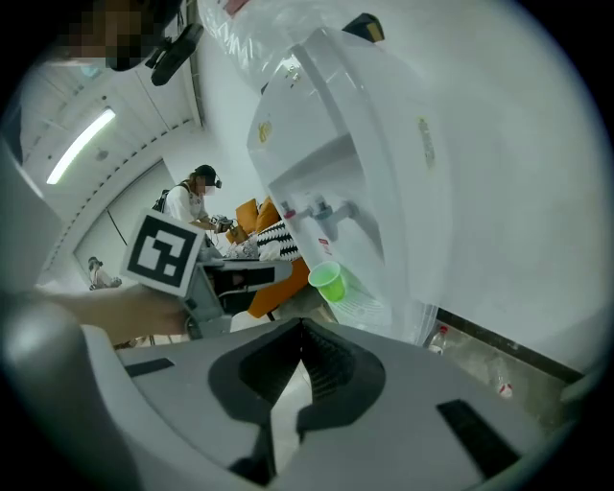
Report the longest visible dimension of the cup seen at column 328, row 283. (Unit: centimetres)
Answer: around 9.6 centimetres
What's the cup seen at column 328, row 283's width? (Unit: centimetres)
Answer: around 6.6 centimetres
